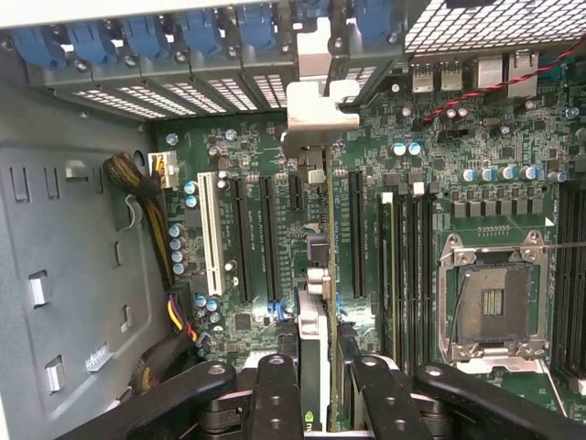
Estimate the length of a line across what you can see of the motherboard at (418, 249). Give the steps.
True size ~ 28.2 cm
Opposite edges: (172, 249), (579, 249)
Apparent size = 579 - 172 = 407 px
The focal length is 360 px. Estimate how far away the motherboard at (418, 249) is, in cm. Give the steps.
Distance = focal length * true size / apparent size = 360 * 28.2 / 407 = 24.9 cm
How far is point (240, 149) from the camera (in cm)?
25.0
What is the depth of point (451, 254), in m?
0.253
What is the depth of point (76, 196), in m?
0.173
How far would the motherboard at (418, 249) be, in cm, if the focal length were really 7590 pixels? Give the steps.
Distance = focal length * true size / apparent size = 7590 * 28.2 / 407 = 525.9 cm
